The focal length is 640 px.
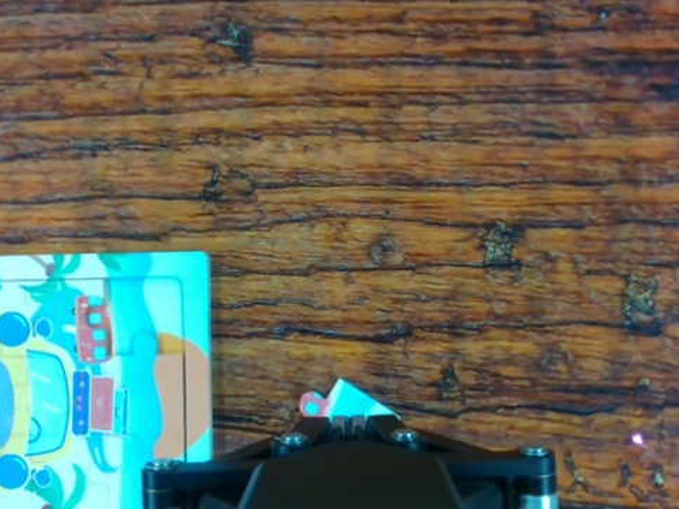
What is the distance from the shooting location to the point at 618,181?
1.081 feet

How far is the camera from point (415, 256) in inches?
13.19

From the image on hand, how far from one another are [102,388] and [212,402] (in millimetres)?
57

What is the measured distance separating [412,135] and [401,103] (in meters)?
0.017

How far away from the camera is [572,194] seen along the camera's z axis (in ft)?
1.085

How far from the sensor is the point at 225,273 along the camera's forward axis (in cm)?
34.1

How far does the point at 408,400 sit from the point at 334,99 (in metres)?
0.163

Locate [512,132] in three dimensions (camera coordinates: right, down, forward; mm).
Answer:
(90, -64, 333)

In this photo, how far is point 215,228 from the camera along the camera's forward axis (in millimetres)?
342

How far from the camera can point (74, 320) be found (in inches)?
13.35

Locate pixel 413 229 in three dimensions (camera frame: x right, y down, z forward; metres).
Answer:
(0.039, -0.013, 0.335)

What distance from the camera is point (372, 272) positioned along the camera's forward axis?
33.6cm

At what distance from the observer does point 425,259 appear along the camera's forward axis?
0.335 meters

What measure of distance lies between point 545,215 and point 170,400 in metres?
0.218

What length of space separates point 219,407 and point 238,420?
1.2cm

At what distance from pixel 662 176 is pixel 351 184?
0.161m

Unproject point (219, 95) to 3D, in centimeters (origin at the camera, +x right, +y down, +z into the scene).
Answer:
(-6.3, -8.4, 34.2)

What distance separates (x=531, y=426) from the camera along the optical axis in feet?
1.083
